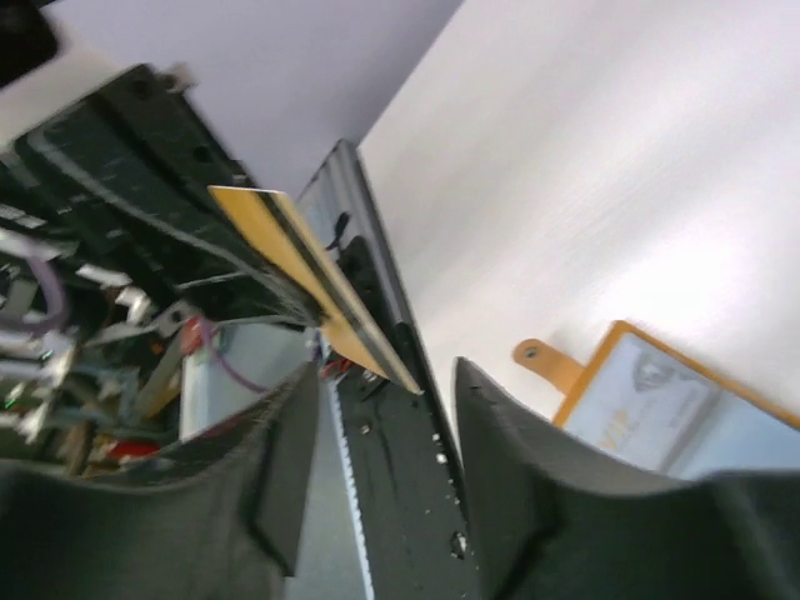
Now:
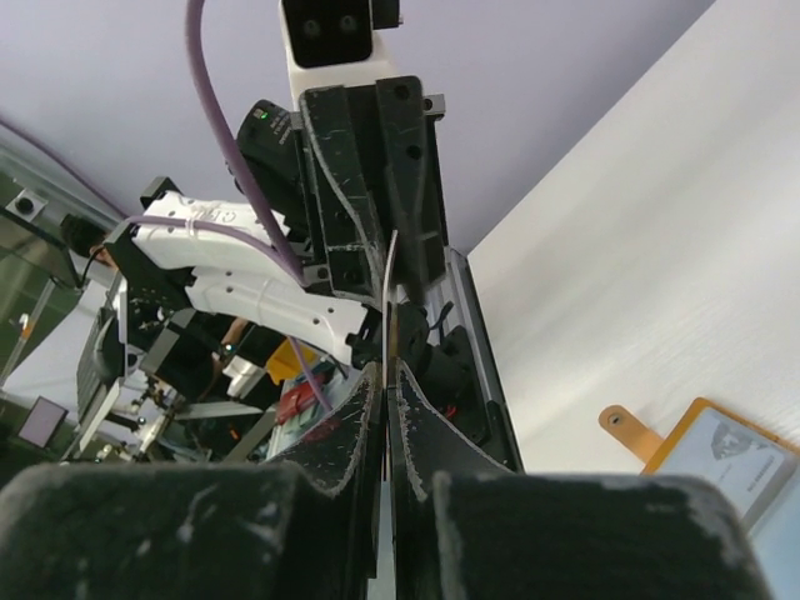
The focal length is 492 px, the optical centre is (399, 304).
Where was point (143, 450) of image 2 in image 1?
[59, 384]
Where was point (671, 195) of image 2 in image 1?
[579, 64]
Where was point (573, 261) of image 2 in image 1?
[474, 152]
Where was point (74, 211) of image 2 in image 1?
out of view
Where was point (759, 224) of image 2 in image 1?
[679, 101]
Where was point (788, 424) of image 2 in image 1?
[710, 349]
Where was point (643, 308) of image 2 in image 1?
[553, 210]
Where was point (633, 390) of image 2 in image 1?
[547, 310]
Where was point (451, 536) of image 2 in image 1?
on the gripper
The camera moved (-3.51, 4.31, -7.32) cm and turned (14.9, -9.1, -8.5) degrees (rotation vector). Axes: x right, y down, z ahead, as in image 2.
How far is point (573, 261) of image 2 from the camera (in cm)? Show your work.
Match in image 1: (474, 152)
Lens distortion: small
With the camera's turn undone = (474, 152) rotated by (-14.9, 9.1, 8.5) degrees = (564, 299)
Parallax in y = 299 - 261 = 38 px
Pixels from centre = 299 - 304 = -5 px
Depth = (focal length · move down - pixels from centre · move ahead) / parallax = (492 · 4.31 - (-5) · (-7.32)) / 38 = (2120.52 - 36.6) / 38 = 2083.92 / 38 = 54.8 cm
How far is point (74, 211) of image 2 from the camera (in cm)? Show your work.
Match in image 1: out of view, so can't triangulate
Estimated depth ≈ 76.6 cm
